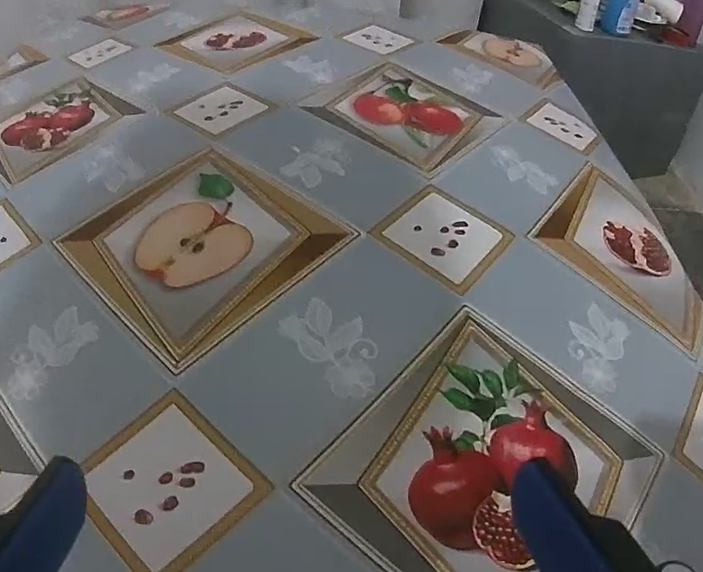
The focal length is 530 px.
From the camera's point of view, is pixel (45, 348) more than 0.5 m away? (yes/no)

no

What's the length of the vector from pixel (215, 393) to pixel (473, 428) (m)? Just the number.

0.122

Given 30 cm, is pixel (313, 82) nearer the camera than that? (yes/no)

no

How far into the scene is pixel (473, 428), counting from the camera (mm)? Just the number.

235

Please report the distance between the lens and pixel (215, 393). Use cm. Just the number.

23.5

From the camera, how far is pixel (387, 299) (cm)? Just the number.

28.2

